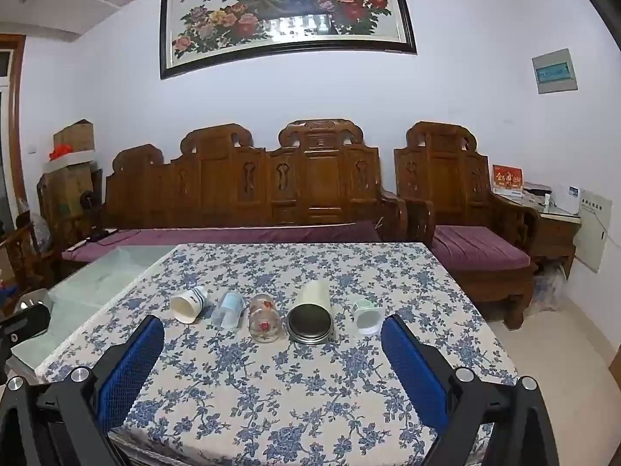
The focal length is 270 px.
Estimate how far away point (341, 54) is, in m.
1.36
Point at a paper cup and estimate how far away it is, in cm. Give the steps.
Location: (186, 306)
Endpoints: (184, 292), (196, 318)
Span in pixels = √((196 - 184)² + (318 - 292)²) = 29 px
Physical span ≈ 6.4 cm
Distance from the camera = focal length · physical span / span in pixels = 270 · 6.4 / 29 = 59.6 cm
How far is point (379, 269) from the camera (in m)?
0.76
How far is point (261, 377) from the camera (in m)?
0.42
